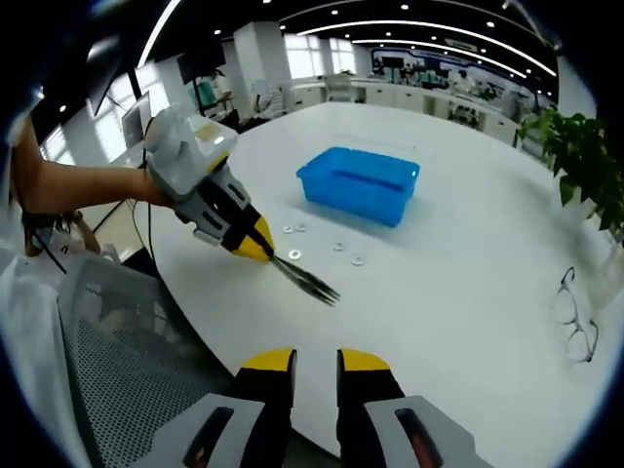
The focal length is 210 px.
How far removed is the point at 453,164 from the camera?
14.94 inches

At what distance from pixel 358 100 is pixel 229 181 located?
9.880ft

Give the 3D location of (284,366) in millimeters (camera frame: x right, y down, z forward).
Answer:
(-14, 52, 82)

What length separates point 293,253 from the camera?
0.263m

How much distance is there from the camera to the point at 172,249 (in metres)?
0.307

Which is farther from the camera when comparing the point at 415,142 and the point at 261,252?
the point at 415,142

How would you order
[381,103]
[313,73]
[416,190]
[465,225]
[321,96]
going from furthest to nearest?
1. [313,73]
2. [321,96]
3. [381,103]
4. [416,190]
5. [465,225]

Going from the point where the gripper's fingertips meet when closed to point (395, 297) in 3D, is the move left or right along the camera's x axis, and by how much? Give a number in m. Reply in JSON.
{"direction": "right", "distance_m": 0.082}

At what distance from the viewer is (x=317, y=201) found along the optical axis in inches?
12.54

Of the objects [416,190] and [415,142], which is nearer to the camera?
[416,190]

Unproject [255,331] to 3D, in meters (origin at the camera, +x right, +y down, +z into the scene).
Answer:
(-0.061, 0.085, 0.200)

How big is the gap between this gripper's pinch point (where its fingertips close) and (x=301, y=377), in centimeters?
6.9

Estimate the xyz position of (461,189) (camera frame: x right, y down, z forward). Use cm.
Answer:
(28.5, -11.8, 31.3)

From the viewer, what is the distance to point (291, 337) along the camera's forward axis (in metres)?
0.191

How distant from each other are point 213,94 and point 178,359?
1920 mm

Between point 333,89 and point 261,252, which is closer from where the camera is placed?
point 261,252

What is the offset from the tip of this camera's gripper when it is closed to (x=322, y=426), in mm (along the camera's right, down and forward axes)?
(3, 90, 5)

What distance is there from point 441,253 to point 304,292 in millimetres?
179

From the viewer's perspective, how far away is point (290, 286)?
0.758 ft

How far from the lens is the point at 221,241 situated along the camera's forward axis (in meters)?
0.209

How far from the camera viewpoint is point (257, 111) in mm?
1963

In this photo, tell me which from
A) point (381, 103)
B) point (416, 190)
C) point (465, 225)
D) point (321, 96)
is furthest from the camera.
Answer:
point (321, 96)

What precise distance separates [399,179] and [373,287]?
205 millimetres

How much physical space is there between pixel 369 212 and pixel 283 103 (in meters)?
2.270

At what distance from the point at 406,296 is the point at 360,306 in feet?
0.170

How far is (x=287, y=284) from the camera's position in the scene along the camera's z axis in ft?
0.767

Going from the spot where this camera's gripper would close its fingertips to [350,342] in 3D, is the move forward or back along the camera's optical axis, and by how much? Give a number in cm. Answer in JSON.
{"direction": "forward", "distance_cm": 5.5}
